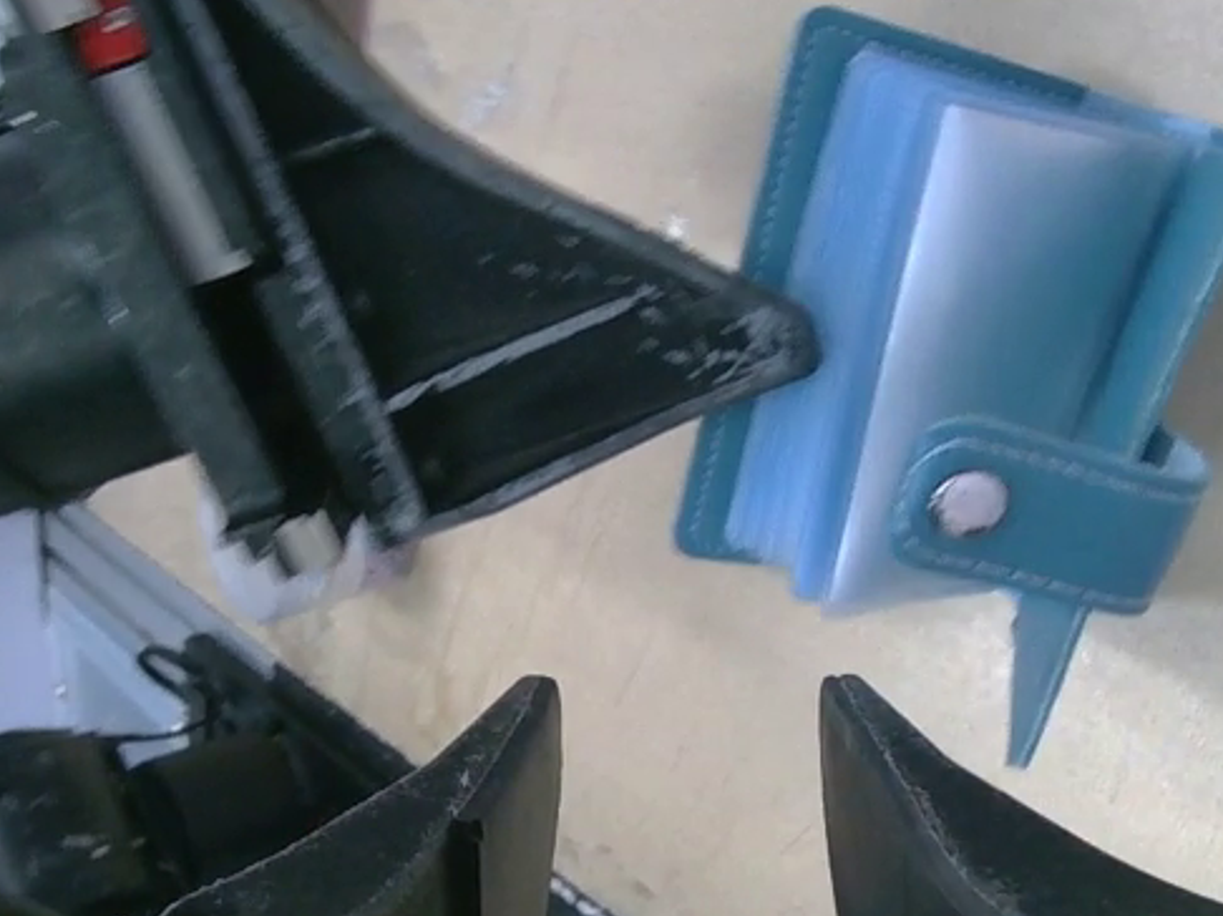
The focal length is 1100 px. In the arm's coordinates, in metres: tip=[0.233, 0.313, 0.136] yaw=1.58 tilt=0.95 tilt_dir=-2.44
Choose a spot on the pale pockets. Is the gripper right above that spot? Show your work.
Pale pockets: pixel (1010, 268)
Going straight down, the gripper lands at: (1067, 563)
Gap right in the picture ≈ 0.012 m, ignoring height (the point only appears left of the landing spot because of the viewpoint)
Gap up in the picture ≈ 0.060 m
Picture right, in the arm's axes = (cos(yaw), sin(yaw)) = (cos(1.58), sin(1.58)) = (-0.009, 1.000)
Picture up, in the arm's axes = (-sin(yaw), cos(yaw)) = (-1.000, -0.009)
Move = gap right · picture right + gap up · picture up = 0.012 · (-0.009, 1.000) + 0.060 · (-1.000, -0.009) = (-0.060, 0.011) m
Goal = tip + move = (0.233, 0.313) + (-0.060, 0.011) = (0.173, 0.324) m
Distance to move = √((-0.060)² + 0.011²) = 0.061 m
Lined up (within 0.02 m)? 0.061 ≥ 0.02, so no
